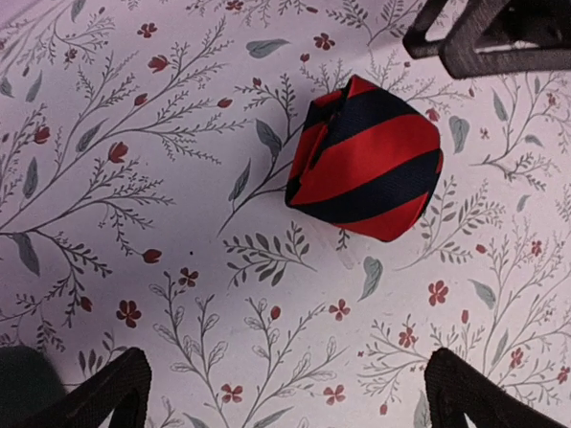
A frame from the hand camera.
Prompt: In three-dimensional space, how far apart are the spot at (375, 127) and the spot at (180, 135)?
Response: 12.4 cm

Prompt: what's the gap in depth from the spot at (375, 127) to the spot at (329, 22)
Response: 8.0 cm

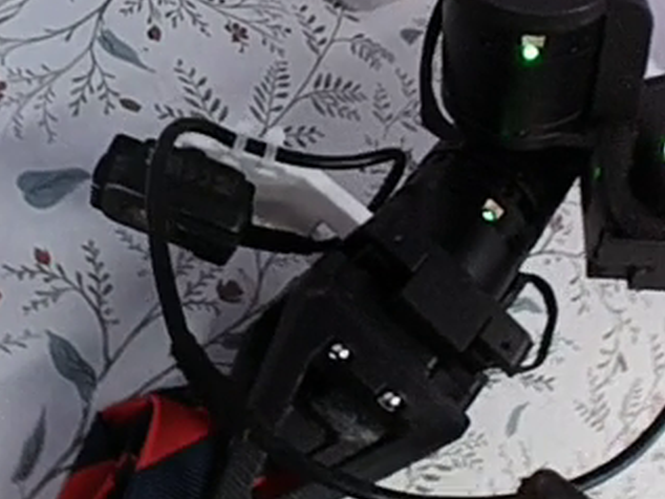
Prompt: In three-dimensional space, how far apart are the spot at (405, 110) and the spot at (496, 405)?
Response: 16.9 cm

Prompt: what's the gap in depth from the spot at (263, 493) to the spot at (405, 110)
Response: 19.6 cm

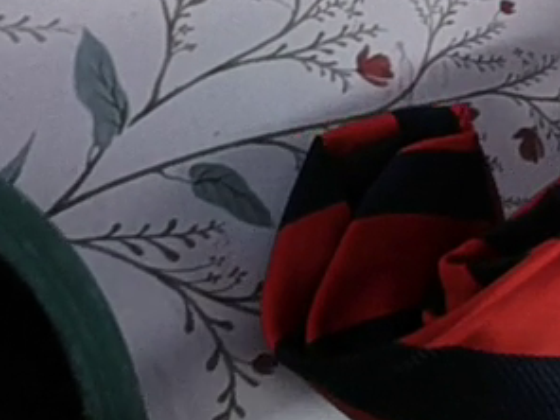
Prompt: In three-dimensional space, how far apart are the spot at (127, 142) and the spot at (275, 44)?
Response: 4.6 cm

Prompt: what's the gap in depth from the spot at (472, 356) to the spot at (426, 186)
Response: 2.8 cm

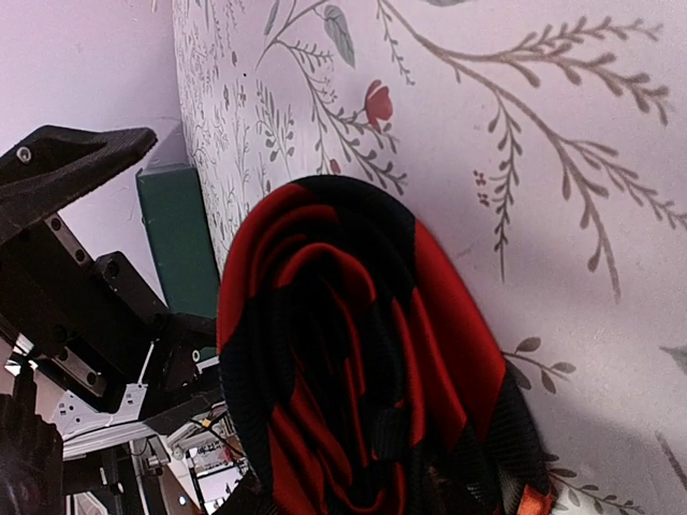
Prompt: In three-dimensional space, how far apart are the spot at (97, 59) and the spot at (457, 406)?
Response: 70.9 cm

